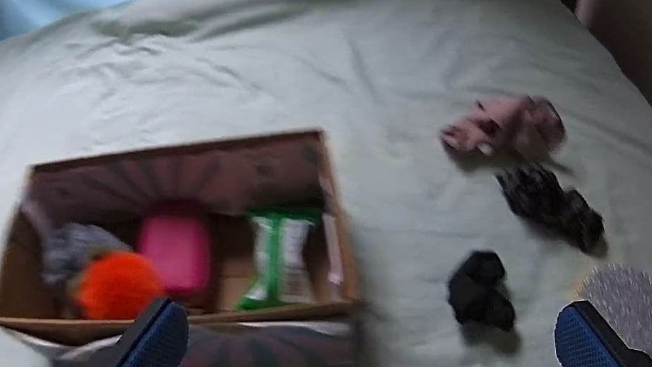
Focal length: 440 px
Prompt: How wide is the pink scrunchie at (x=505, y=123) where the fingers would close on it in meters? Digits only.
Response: 0.061

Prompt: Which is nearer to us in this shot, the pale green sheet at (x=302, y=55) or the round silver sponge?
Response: round silver sponge

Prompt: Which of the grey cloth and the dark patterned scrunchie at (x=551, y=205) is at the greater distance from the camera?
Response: dark patterned scrunchie

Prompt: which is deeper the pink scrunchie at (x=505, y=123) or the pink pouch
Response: pink scrunchie

